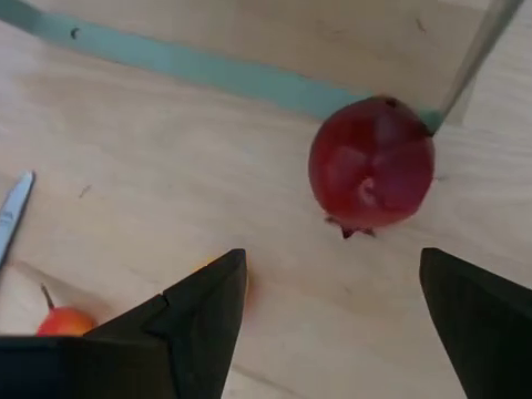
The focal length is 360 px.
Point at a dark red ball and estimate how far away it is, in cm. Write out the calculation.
Position in the image: (372, 167)
Edges: (312, 188), (431, 140)
Apparent size = √((431 - 312)² + (188 - 140)²) = 128 px
Physical size ≈ 4.5 cm
Depth = focal length · physical size / apparent size = 360 · 4.5 / 128 = 12.7 cm
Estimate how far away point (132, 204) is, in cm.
19.8
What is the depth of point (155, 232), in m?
0.194
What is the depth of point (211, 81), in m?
0.183
